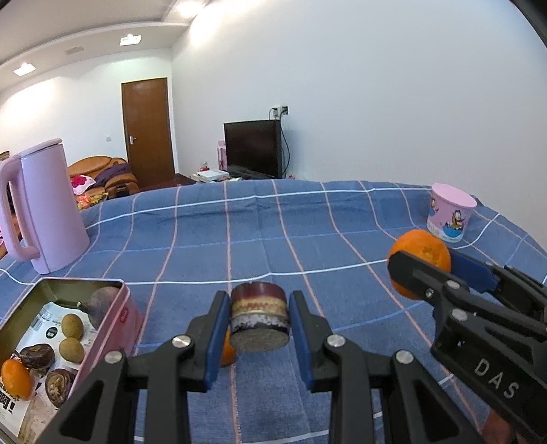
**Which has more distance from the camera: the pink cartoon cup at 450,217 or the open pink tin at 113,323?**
pink cartoon cup

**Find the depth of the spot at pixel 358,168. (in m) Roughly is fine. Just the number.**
1.28

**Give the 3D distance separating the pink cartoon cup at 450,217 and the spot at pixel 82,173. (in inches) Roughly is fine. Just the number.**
156

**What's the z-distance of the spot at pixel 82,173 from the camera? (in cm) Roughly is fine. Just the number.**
254

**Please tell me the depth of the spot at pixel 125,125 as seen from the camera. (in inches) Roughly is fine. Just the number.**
126

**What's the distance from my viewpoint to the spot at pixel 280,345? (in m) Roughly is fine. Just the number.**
0.11

